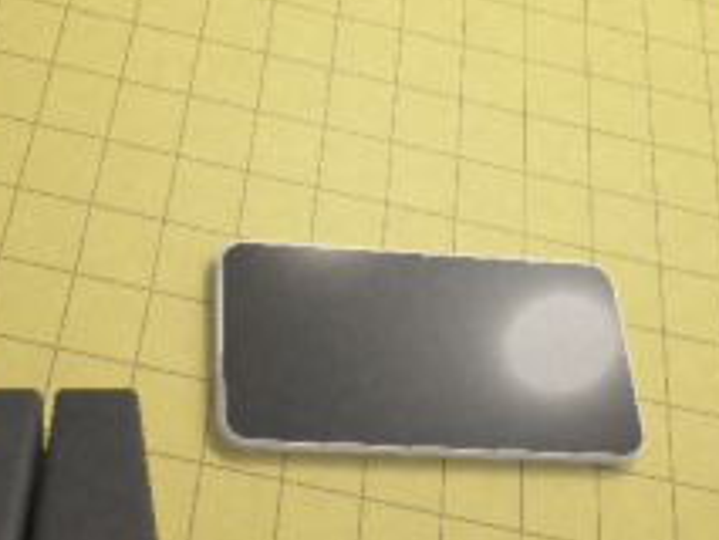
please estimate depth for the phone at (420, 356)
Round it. about 36 centimetres
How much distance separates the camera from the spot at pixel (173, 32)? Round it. about 38 centimetres
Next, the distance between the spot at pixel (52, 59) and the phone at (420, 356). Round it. about 17 centimetres
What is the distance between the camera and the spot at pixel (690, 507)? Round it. about 38 centimetres
